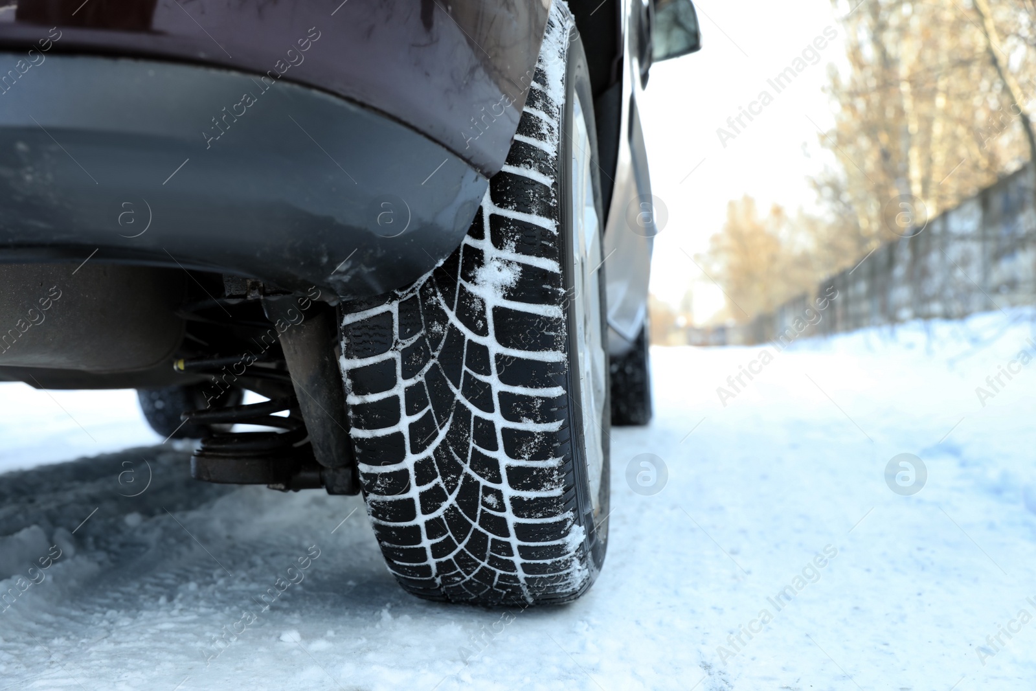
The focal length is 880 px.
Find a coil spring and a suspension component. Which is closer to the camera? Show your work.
Coil spring: at (253, 438), depth: about 100.3 cm
Suspension component: at (316, 385), depth: about 90.5 cm
Compare the depths: 90.5 < 100.3
Answer: suspension component
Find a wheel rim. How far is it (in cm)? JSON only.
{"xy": [588, 302], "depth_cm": 99.9}
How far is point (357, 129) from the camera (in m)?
0.655
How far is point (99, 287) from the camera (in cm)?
91.5
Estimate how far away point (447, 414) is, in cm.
82.7
